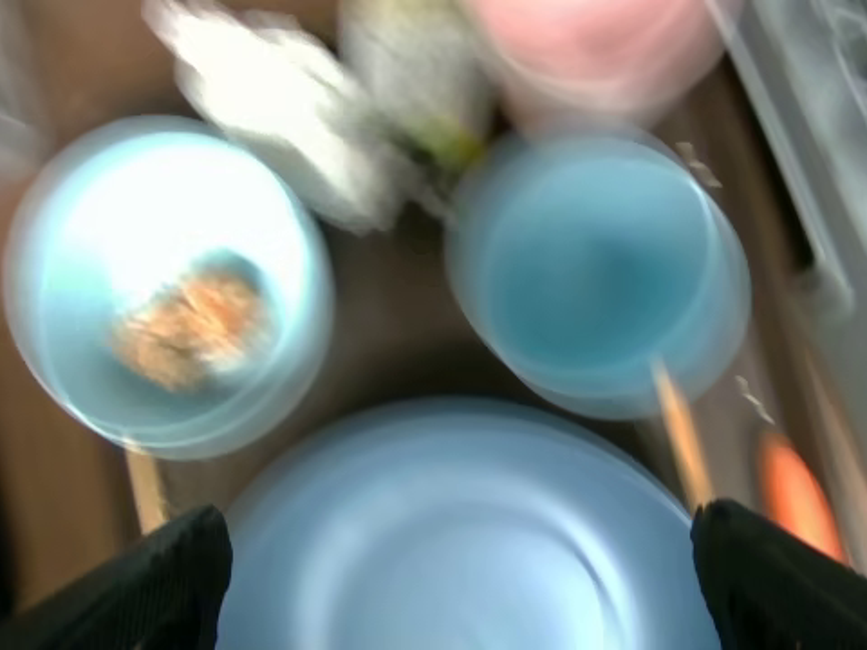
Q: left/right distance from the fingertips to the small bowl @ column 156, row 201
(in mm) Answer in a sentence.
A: Lining my fingers up with the small bowl @ column 156, row 201 takes a sideways move of 123 mm to the left.
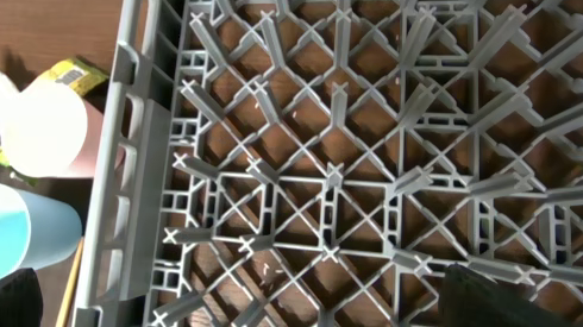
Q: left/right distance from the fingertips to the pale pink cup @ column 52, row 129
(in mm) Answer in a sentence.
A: Lining my fingers up with the pale pink cup @ column 52, row 129 takes a sideways move of 152 mm to the left.
